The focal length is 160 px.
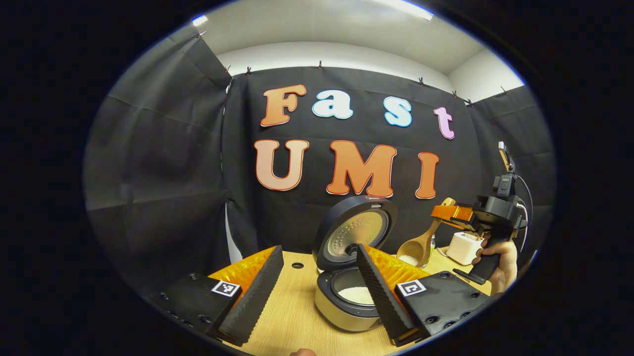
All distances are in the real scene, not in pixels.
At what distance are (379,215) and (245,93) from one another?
3.679 feet

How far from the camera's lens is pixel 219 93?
74.2 cm

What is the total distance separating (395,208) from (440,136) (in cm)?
83.2

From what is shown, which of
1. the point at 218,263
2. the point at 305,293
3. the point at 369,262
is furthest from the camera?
the point at 218,263

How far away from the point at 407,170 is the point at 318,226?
61.2 centimetres

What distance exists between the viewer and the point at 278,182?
85.4 centimetres

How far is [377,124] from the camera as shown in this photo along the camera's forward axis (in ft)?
2.601

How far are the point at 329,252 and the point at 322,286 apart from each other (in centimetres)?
10.6

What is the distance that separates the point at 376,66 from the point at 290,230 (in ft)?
4.742

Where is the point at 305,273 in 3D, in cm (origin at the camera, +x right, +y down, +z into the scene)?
(-4.7, 46.8, 58.9)

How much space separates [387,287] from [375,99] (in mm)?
1012

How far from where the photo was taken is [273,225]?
89.3cm

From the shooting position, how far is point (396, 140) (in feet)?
2.568

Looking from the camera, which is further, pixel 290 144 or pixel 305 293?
pixel 290 144

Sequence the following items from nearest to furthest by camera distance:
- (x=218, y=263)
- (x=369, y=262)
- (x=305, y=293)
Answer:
(x=369, y=262) < (x=305, y=293) < (x=218, y=263)

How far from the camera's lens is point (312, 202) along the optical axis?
0.832 meters

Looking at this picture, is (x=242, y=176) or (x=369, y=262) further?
(x=242, y=176)

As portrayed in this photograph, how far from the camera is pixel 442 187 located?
757mm

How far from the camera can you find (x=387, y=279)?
0.078 metres

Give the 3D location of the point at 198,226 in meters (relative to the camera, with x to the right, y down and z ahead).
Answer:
(-0.599, 0.270, 0.611)

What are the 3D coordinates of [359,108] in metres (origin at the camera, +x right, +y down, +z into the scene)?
(0.250, -0.473, 0.803)

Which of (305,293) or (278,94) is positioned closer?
(305,293)

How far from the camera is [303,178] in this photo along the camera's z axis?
2.720 ft
